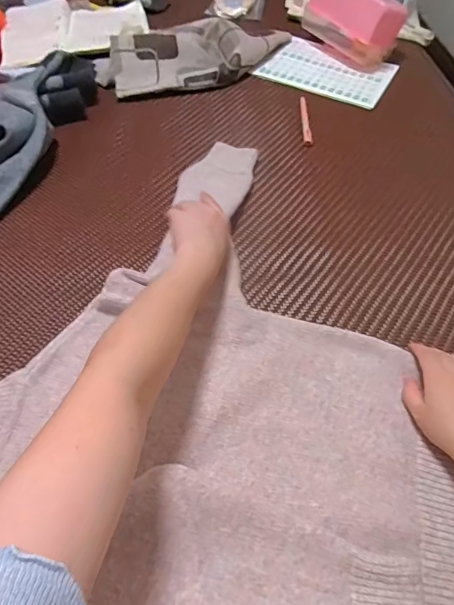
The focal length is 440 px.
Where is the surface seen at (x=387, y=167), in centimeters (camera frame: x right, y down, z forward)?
(26.1, -22.0, 71.8)

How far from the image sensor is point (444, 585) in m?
0.371

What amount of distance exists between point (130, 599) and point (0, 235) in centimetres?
49.7

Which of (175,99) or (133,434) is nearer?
(133,434)

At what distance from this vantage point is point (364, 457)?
0.436 metres

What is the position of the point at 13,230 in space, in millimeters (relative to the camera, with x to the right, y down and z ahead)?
(-307, -103, 635)

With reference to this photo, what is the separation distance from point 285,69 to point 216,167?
1.249 ft

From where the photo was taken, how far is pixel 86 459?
0.265 m

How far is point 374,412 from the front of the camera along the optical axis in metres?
0.461

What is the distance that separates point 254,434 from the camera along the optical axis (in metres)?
0.449

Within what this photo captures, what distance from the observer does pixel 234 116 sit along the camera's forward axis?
32.04 inches

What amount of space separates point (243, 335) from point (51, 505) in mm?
301

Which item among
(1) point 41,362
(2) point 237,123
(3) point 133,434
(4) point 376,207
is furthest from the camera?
(2) point 237,123

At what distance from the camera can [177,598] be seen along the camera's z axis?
0.354 meters

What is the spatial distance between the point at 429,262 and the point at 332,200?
0.566 ft

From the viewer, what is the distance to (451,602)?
1.200ft

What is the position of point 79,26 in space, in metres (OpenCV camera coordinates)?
(-0.348, -0.651, 1.040)

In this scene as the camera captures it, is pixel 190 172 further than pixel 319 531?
Yes

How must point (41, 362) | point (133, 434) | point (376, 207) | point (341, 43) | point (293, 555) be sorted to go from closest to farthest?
point (133, 434), point (293, 555), point (41, 362), point (376, 207), point (341, 43)

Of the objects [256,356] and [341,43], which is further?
[341,43]

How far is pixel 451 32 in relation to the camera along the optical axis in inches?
77.16

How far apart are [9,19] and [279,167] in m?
0.789

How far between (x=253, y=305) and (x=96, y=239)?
0.248m
